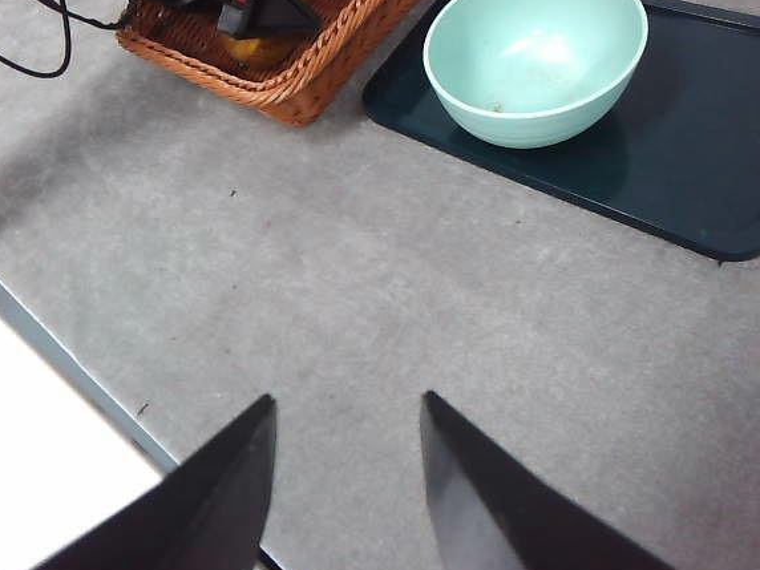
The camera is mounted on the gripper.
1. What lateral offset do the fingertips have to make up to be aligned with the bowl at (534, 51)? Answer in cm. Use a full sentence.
To be in line with the bowl at (534, 51), the fingertips should slide 12.3 cm right.
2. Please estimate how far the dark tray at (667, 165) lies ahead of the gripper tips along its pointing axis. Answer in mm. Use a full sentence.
Counting only the direction the gripper points, the dark tray at (667, 165) is ahead of the jaw tips by 232 mm.
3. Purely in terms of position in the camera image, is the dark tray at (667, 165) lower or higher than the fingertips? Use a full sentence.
The dark tray at (667, 165) is higher in the camera image.
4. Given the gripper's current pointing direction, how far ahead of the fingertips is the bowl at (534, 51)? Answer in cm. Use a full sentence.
Ignoring sideways offset, the bowl at (534, 51) is ahead of the fingertips along the gripper's pointing direction by 31.4 cm.
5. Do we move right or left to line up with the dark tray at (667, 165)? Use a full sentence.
In the photo, the dark tray at (667, 165) is found to the right of the gripper.
